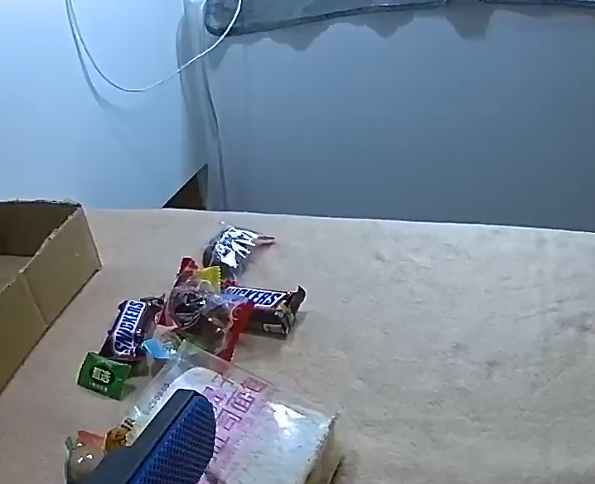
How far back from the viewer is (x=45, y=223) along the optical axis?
0.444 m

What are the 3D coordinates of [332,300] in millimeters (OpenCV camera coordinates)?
(26, 44, 388)

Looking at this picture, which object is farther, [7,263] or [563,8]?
[563,8]

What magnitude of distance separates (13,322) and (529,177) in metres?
0.771

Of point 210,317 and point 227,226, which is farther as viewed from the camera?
point 227,226

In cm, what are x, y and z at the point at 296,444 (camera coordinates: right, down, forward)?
(-0.4, 9.7, 23.4)

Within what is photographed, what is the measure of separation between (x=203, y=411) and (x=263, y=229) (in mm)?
389

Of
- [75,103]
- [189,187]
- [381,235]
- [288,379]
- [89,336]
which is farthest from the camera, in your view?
[189,187]

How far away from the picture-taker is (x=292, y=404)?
259 mm

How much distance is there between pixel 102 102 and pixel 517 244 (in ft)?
1.925

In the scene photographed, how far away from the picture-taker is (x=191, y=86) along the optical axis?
883mm

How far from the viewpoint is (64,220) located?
1.436ft

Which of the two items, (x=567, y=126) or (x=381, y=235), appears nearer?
(x=381, y=235)

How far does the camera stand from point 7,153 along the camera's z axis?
1.727 ft

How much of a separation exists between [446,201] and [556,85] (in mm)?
278

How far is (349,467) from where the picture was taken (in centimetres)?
26.1

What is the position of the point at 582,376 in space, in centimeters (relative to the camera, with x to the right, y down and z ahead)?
(17.9, 8.7, 28.0)

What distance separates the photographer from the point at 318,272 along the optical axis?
0.421 meters

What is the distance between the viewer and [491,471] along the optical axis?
0.786ft

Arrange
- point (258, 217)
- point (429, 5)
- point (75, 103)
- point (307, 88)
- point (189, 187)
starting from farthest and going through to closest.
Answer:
1. point (189, 187)
2. point (307, 88)
3. point (429, 5)
4. point (75, 103)
5. point (258, 217)

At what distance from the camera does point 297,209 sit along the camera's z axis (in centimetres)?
96.5

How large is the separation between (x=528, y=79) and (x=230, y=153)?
54.2 cm

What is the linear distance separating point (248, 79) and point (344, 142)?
20.4cm
